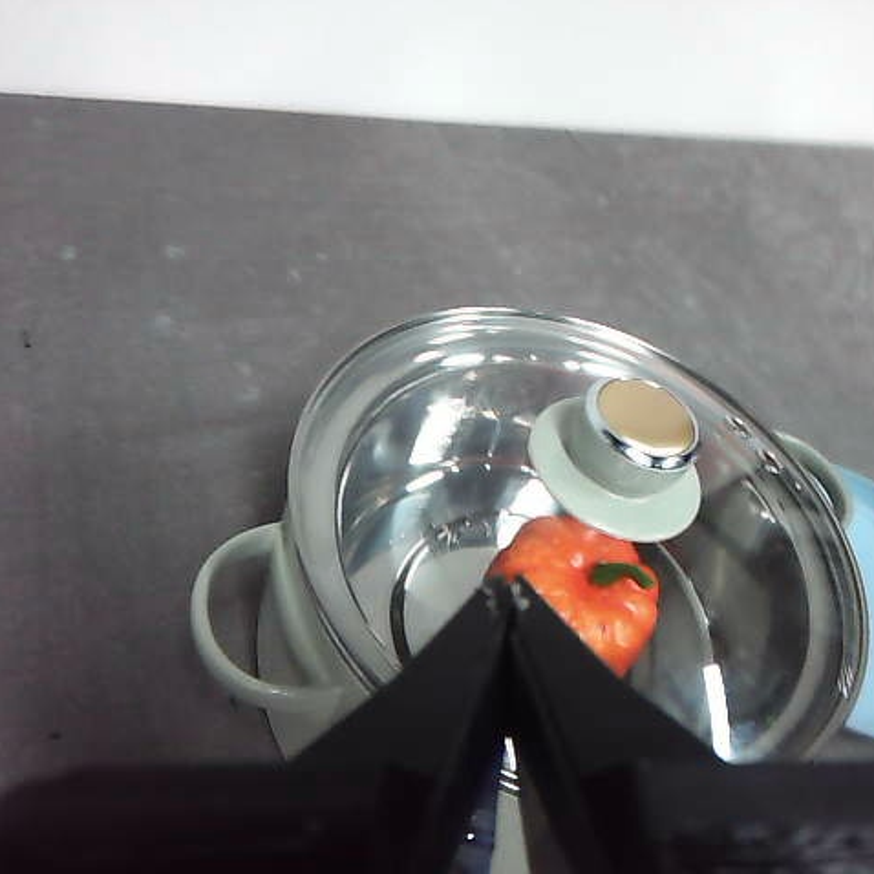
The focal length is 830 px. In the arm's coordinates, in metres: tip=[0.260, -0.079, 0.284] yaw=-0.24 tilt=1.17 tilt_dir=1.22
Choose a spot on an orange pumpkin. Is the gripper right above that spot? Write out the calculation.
Orange pumpkin: at (584, 591)
Where the gripper would land: below the image
Error right in the image ≈ 0.078 m
Error up in the image ≈ 0.131 m
Image right, in the arm's axes = (cos(yaw), sin(yaw)) = (cos(-0.24), sin(-0.24)) = (0.971, -0.238)
Image up, in the arm's axes = (-sin(yaw), cos(yaw)) = (0.238, 0.971)
Move = error right · image right + error up · image up = 0.078 · (0.971, -0.238) + 0.131 · (0.238, 0.971) = (0.107, 0.109) m
Goal = tip + move = (0.260, -0.079) + (0.107, 0.109) = (0.367, 0.030) m
Distance to move = √(0.107² + 0.109²) = 0.153 m
Lined up (within 0.02 m)? 0.153 ≥ 0.02, so no
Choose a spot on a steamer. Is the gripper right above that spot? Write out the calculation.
Steamer: at (295, 609)
Where the gripper would land: below the image
Error right in the image ≈ -0.037 m
Error up in the image ≈ 0.090 m
Image right, in the arm's axes = (cos(yaw), sin(yaw)) = (cos(-0.24), sin(-0.24)) = (0.971, -0.238)
Image up, in the arm's axes = (-sin(yaw), cos(yaw)) = (0.238, 0.971)
Move = error right · image right + error up · image up = -0.037 · (0.971, -0.238) + 0.090 · (0.238, 0.971) = (-0.015, 0.096) m
Goal = tip + move = (0.260, -0.079) + (-0.015, 0.096) = (0.245, 0.017) m
Distance to move = √((-0.015)² + 0.096²) = 0.097 m
Lined up (within 0.02 m)? 0.097 ≥ 0.02, so no
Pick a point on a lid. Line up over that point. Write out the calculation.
Lid: at (640, 445)
Where the gripper would land: below the image
Error right in the image ≈ 0.069 m
Error up in the image ≈ 0.127 m
Image right, in the arm's axes = (cos(yaw), sin(yaw)) = (cos(-0.24), sin(-0.24)) = (0.971, -0.238)
Image up, in the arm's axes = (-sin(yaw), cos(yaw)) = (0.238, 0.971)
Move = error right · image right + error up · image up = 0.069 · (0.971, -0.238) + 0.127 · (0.238, 0.971) = (0.097, 0.107) m
Goal = tip + move = (0.260, -0.079) + (0.097, 0.107) = (0.357, 0.028) m
Distance to move = √(0.097² + 0.107²) = 0.144 m
Already lined up (within 0.02 m)? 0.144 ≥ 0.02, so no
